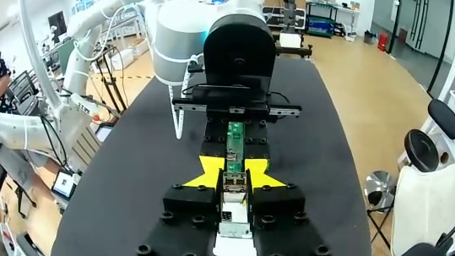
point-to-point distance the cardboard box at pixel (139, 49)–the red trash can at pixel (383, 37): 5.09 m
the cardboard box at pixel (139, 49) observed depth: 2.92 m
